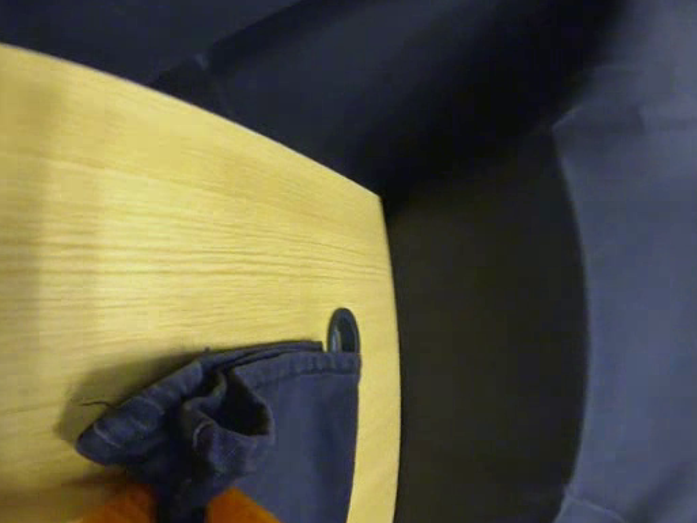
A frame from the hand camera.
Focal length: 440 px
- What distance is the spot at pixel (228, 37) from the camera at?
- 456 mm
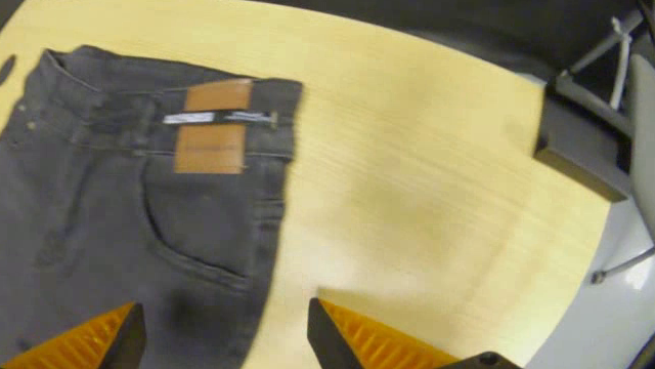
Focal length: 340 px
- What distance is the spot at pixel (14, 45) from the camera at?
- 297 mm
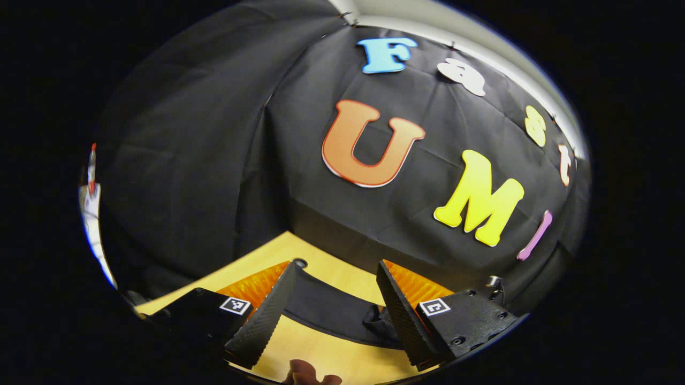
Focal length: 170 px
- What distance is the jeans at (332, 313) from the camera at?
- 400 mm
